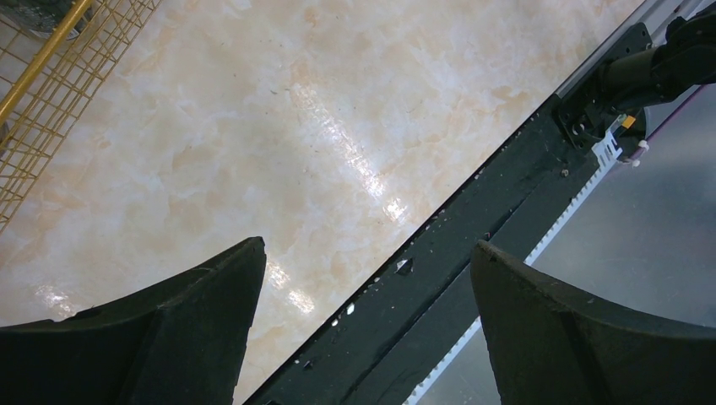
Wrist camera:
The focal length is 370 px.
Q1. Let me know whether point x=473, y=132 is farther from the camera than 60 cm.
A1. No.

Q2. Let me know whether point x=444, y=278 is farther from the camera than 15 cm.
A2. Yes.

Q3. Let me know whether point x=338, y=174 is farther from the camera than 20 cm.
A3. Yes.

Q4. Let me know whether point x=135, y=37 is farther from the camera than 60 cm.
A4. No.

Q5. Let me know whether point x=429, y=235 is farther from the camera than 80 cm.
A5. No.

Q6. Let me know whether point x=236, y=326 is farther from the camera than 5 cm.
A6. Yes.

